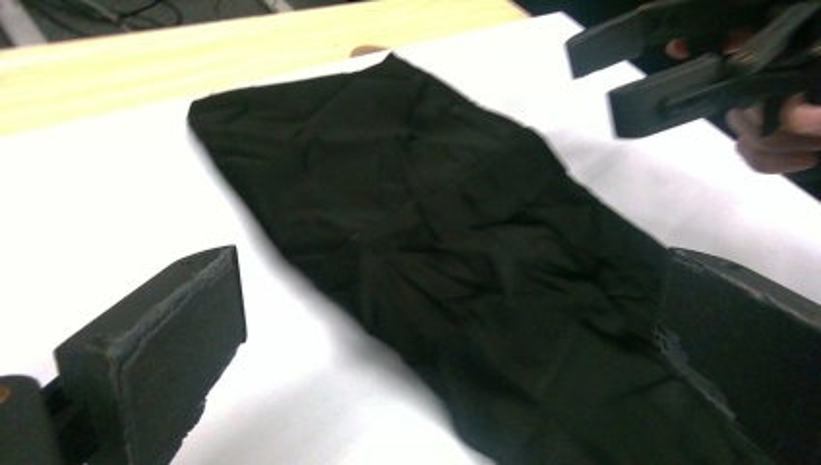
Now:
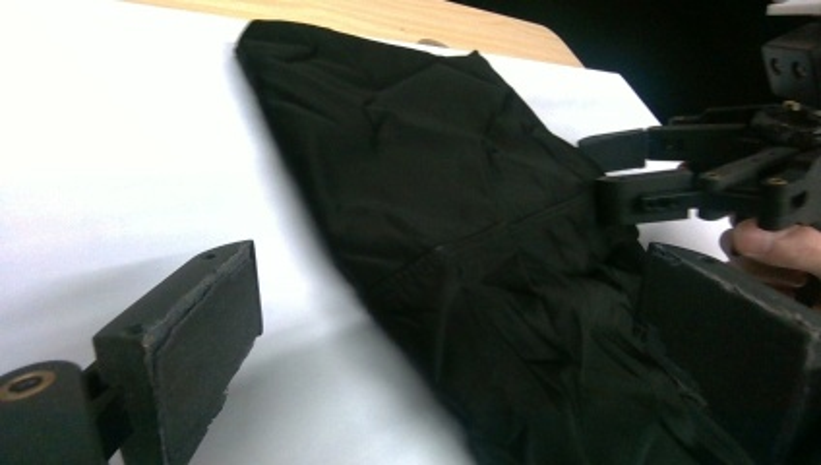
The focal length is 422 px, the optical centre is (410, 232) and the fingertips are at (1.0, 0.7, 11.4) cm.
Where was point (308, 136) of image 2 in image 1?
[251, 178]
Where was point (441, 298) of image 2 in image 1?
[360, 271]
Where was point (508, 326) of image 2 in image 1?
[424, 279]
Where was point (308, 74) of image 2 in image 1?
[244, 128]
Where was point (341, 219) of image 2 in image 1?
[285, 233]
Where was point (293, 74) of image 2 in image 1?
[231, 133]
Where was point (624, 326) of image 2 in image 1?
[546, 252]
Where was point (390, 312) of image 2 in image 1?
[331, 290]
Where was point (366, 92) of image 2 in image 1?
[295, 125]
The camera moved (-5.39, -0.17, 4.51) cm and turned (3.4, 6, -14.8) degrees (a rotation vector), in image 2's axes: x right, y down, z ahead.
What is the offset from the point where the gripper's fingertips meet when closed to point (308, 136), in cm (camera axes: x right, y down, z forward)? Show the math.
Same point in image 1: (251, 178)
Lens distortion: small
With the camera's turn undone = (251, 178) rotated by (-3.4, -6, 14.8) degrees = (217, 155)
Disparity in x = 217 - 308 = -91 px
Pixels from centre = 217 - 410 = -193 px
Depth = (focal length × move right - pixels from centre × move ahead) / disparity = (422 × (-5.39) - (-193) × 4.51) / (-91) = (-2274.58 - (-870.43)) / (-91) = -1404.15 / (-91) = 15.4 cm
Right of the camera = (x - centre x) × depth / focal length = (308 - 410) × 15.4 / 422 = -3.7 cm
Down from the camera = (y - centre y) × depth / focal length = (136 - 232) × 15.4 / 422 = -3.5 cm
From the fingertips = (right, down, depth) - fingertips = (-3.7, -3.5, 15.4) - (1.0, 0.7, 11.4) = (-4.7, -4.2, 4.0) cm
Between the fingers? no
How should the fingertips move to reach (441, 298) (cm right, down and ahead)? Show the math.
Same point in image 1: (360, 271)
Lens distortion: small
With the camera's turn undone = (360, 271) rotated by (-3.4, -6, 14.8) degrees = (303, 277)
Disparity in x = 303 - 441 = -138 px
Pixels from centre = 303 - 410 = -107 px
Depth = (focal length × move right - pixels from centre × move ahead) / disparity = (422 × (-5.39) - (-107) × 4.51) / (-138) = (-2274.58 - (-482.57)) / (-138) = -1792.01 / (-138) = 13.0 cm
Right of the camera = (x - centre x) × depth / focal length = (441 - 410) × 13.0 / 422 = 1.0 cm
Down from the camera = (y - centre y) × depth / focal length = (298 - 232) × 13.0 / 422 = 2.0 cm
From the fingertips = (right, down, depth) - fingertips = (1.0, 2.0, 13.0) - (1.0, 0.7, 11.4) = (0.0, 1.3, 1.6) cm
Between the fingers? maybe
